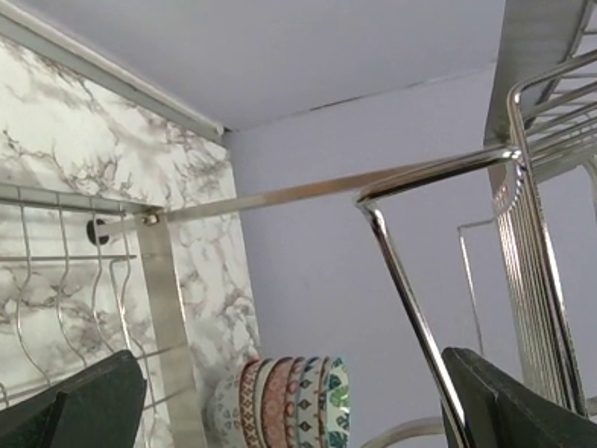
Which is further off, pixel (180, 386) or pixel (500, 354)?
pixel (500, 354)
Does the camera see pixel (72, 161) from a shorter distance than pixel (252, 328)? Return a boolean.
True
Using depth, how far is pixel (40, 187) from pixel (500, 354)? (Unit: centimetres)
62.6
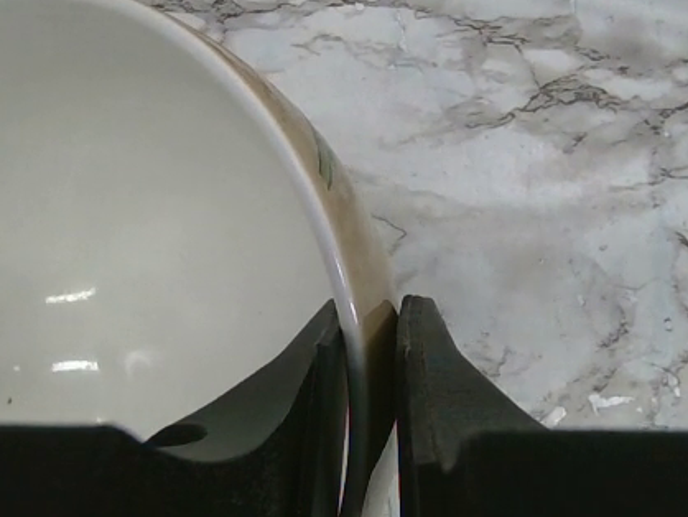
Which is further off, pixel (474, 331) or pixel (348, 302)?
pixel (474, 331)
Using depth, how far is pixel (524, 102) from pixel (606, 353)? (Unit: centimetres)
11.0
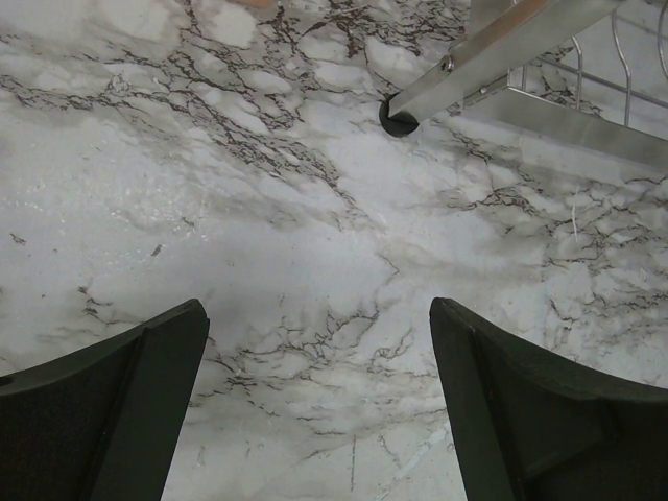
Which is further off, pixel (17, 429) or pixel (447, 184)?
pixel (447, 184)
Using depth, how far is pixel (459, 421) from pixel (44, 433)? (Unit: centimetres)
9.9
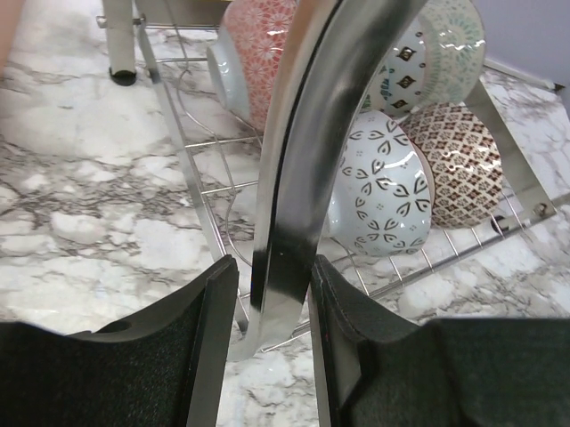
Which is further off, pixel (266, 236) or pixel (482, 205)?
pixel (482, 205)
Using depth, how far is pixel (482, 205) from pixel (0, 311)? (Unit: centimetres)
34.7
